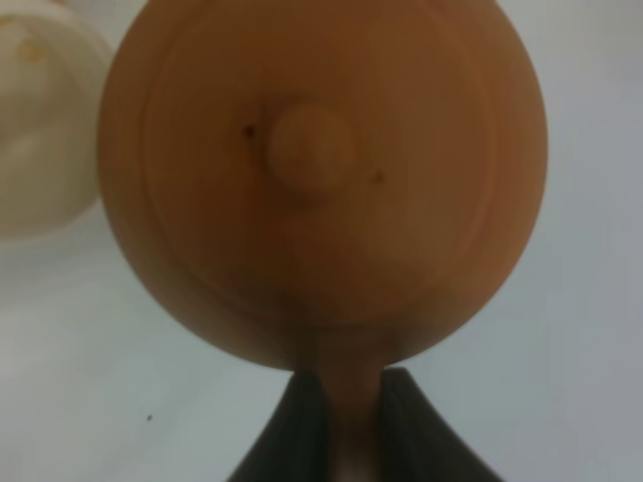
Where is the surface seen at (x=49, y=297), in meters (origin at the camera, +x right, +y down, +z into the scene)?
(-0.097, 0.020, 0.218)

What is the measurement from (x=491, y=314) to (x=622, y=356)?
0.086 m

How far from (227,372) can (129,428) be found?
0.059 m

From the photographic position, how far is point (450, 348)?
17.75 inches

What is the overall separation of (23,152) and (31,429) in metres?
0.115

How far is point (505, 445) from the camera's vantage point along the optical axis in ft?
1.478

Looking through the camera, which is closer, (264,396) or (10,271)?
(10,271)

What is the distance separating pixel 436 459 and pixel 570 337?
0.368 meters

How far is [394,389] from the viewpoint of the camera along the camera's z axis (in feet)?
0.341

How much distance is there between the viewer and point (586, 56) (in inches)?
14.65

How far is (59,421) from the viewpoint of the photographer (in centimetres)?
24.4

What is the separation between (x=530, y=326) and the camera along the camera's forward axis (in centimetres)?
42.5

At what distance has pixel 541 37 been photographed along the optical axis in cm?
38.0

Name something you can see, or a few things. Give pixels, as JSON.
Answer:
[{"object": "lid", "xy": [312, 141]}]

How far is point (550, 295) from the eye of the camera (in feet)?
1.364

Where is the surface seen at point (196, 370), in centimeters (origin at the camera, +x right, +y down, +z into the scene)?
(-6.3, 6.3, 30.1)

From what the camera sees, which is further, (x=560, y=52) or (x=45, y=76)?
(x=560, y=52)

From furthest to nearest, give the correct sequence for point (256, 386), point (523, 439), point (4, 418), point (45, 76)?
point (523, 439), point (256, 386), point (4, 418), point (45, 76)
